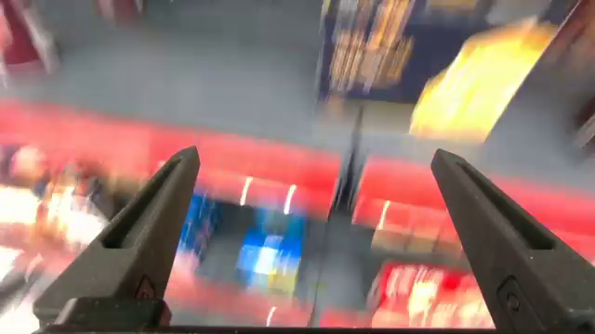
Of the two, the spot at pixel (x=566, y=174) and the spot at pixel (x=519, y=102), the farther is the spot at pixel (x=519, y=102).
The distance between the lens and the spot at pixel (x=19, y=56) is 11.9 inches.
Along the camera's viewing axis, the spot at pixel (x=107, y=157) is 11.0 inches out.
